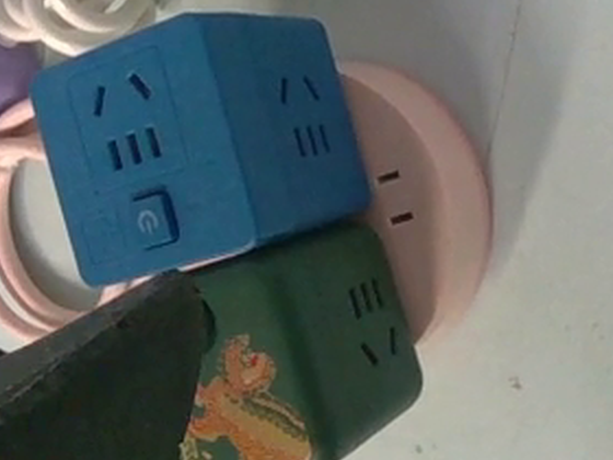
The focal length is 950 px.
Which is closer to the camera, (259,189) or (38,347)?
(38,347)

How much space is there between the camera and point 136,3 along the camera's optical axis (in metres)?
0.337

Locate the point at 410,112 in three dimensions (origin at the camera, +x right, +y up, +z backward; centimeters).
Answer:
(3.1, 3.5, -27.8)

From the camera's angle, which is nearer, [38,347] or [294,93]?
[38,347]

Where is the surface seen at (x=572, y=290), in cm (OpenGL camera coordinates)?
(8.2, -1.9, -28.3)

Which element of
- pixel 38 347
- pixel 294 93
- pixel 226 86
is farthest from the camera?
pixel 294 93

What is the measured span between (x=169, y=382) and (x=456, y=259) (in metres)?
0.152

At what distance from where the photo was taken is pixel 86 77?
9.83 inches

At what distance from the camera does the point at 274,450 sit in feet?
0.780

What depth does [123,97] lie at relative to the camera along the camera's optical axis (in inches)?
9.61

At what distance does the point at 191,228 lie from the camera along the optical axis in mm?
239

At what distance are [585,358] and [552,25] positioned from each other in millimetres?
103

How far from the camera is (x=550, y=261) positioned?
11.22 inches

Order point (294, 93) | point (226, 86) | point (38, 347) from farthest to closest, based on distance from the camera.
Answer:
point (294, 93), point (226, 86), point (38, 347)

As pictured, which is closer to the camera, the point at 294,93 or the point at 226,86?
the point at 226,86

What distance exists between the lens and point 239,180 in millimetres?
230

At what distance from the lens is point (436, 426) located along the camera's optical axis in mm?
318

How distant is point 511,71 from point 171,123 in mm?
107

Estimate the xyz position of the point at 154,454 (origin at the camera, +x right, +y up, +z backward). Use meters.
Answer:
(-0.020, -0.030, -0.134)

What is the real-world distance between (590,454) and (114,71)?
0.590 feet

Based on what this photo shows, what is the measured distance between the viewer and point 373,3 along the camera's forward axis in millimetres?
304

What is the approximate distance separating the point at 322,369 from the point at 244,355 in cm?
1.9

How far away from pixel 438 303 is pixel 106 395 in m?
0.169
